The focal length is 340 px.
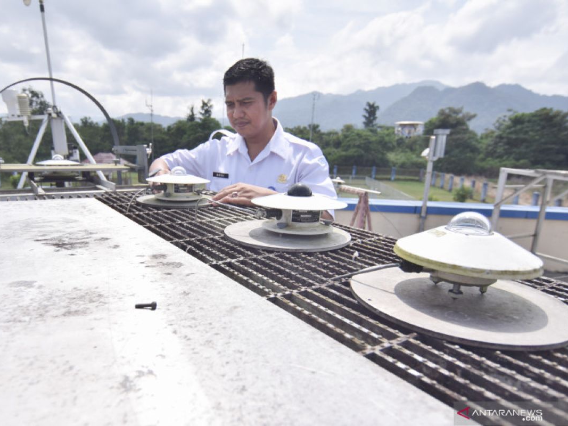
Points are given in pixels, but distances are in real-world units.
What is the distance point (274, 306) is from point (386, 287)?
0.46m

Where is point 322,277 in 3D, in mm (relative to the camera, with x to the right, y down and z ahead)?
(164, 271, 1448)

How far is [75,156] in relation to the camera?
785 cm

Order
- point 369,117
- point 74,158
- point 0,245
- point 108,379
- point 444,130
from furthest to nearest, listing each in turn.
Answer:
point 369,117 → point 444,130 → point 74,158 → point 0,245 → point 108,379

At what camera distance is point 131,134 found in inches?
1561

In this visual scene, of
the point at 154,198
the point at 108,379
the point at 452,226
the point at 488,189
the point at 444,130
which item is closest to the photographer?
the point at 108,379

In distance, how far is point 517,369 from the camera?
902mm

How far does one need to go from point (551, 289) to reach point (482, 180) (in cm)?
4729

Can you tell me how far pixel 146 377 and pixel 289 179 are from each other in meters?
2.89

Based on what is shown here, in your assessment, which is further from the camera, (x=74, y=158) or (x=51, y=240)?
(x=74, y=158)

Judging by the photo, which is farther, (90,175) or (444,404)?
(90,175)

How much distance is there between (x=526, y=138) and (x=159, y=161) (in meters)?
47.8

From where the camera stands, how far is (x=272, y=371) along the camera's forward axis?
2.64 ft

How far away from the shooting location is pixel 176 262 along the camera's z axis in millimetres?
1505

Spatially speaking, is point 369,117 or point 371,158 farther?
point 369,117

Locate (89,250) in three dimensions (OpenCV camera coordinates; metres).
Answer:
(-0.95, 0.18, 1.62)

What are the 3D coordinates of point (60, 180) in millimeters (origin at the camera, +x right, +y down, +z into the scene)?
(-3344, -484, 4971)

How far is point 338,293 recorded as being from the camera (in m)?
1.28

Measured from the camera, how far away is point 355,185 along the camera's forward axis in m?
33.5

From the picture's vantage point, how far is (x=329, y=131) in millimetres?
55183

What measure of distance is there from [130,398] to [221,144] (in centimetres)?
370

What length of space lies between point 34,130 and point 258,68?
37845 mm

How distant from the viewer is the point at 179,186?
292 centimetres
